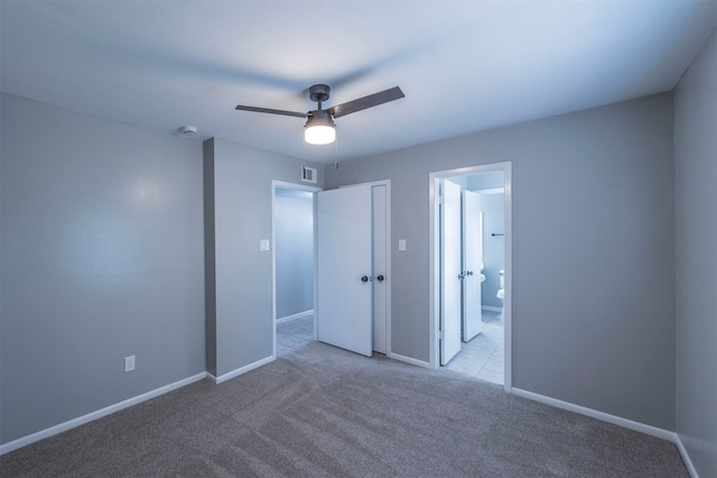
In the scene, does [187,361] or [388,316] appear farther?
[388,316]

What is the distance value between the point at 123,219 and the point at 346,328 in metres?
2.58

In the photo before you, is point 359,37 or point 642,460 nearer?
point 359,37

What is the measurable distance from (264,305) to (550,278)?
286cm

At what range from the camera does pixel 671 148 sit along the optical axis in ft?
6.77

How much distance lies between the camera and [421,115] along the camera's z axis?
245 centimetres

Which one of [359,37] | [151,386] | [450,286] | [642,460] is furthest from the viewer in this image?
[450,286]

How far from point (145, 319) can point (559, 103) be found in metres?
3.86

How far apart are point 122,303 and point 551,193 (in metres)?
3.74

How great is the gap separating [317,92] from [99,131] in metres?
1.90

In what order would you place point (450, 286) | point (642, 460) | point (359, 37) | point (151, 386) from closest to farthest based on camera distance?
point (359, 37) < point (642, 460) < point (151, 386) < point (450, 286)

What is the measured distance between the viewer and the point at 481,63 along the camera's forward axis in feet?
5.68

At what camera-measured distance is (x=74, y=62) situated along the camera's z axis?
169cm

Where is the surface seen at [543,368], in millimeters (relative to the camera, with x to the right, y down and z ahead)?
(1579, 1102, 2545)

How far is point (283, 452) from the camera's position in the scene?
199cm

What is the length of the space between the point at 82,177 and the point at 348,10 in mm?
2416

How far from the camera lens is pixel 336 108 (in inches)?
72.3

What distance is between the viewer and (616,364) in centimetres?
224

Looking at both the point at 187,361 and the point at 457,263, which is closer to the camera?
the point at 187,361

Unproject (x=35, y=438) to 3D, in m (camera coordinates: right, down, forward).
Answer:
(-2.27, 1.40, 2.10)

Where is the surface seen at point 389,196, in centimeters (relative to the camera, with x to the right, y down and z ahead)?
(36, -49, 350)

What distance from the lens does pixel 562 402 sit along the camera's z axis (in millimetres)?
2457

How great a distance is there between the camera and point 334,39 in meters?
1.52
